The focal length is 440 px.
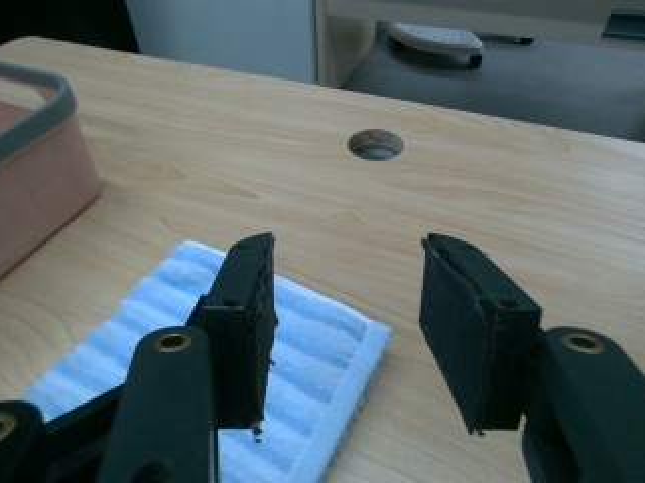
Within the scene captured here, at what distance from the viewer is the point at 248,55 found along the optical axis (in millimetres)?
1518

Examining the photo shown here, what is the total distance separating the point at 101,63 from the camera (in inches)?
20.81

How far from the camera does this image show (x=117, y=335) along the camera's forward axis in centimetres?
23.6

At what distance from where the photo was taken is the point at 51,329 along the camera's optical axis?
263mm

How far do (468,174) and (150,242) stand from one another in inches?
9.91

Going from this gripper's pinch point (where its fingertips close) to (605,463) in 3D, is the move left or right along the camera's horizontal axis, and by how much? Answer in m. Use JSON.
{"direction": "right", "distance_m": 0.025}

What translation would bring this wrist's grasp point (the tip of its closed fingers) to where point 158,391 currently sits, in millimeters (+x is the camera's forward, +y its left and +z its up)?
(-55, 28, -14)

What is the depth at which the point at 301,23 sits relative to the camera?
4.518ft

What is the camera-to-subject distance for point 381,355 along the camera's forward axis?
22.4cm

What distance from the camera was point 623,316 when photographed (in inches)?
10.19

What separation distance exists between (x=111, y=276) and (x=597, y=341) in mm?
289

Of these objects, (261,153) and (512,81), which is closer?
(261,153)

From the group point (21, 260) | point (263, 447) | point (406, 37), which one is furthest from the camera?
point (406, 37)

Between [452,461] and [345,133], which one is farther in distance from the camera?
[345,133]

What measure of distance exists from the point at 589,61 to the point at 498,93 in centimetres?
48.0

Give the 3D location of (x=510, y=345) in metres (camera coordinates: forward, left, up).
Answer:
(0.070, -0.030, -0.016)

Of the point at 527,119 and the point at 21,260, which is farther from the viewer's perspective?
the point at 527,119

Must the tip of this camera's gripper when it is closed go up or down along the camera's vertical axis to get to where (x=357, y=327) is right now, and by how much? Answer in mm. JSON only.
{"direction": "down", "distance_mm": 39}

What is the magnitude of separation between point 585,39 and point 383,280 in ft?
3.967

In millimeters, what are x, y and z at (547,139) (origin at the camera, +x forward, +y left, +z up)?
(387, -197, 89)

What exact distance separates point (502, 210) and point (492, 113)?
4.326 feet

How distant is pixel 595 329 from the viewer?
25.4cm

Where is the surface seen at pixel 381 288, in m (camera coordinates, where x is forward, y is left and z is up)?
(0.278, -0.037, -0.030)

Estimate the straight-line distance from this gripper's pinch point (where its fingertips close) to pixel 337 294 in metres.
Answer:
0.165

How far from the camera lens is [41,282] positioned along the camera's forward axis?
0.946 feet

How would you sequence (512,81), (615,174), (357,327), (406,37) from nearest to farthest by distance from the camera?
(357,327)
(615,174)
(512,81)
(406,37)

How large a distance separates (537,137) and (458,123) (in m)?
0.068
